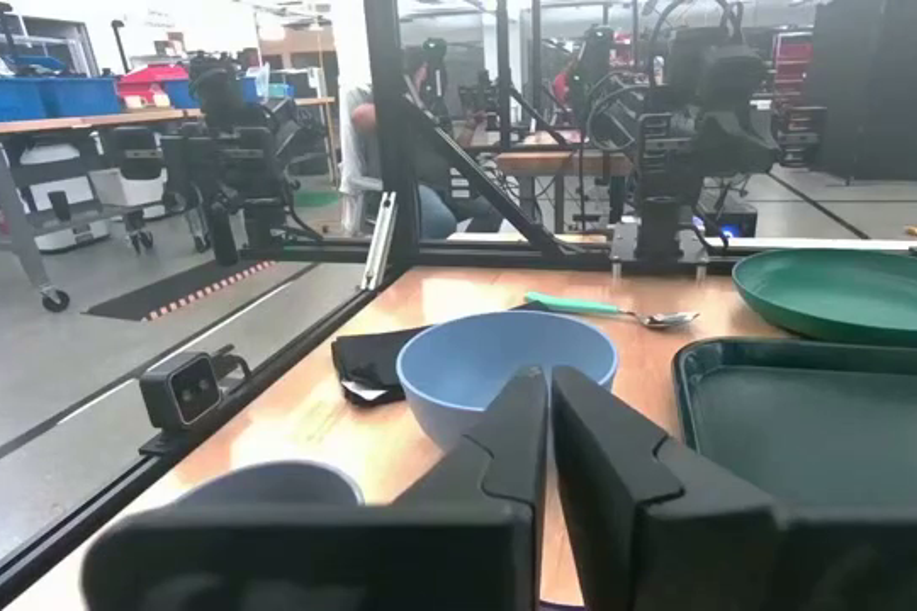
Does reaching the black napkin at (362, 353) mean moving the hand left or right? Left.
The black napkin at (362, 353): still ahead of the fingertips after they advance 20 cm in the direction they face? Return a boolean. True
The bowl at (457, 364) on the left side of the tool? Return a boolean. True
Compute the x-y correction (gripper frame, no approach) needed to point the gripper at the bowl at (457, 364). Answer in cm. Left: 4.5 cm and down: 13.8 cm.
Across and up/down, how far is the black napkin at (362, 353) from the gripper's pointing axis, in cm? Left: 13.9 cm and down: 16.5 cm.
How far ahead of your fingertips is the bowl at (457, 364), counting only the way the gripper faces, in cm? 28.9 cm.
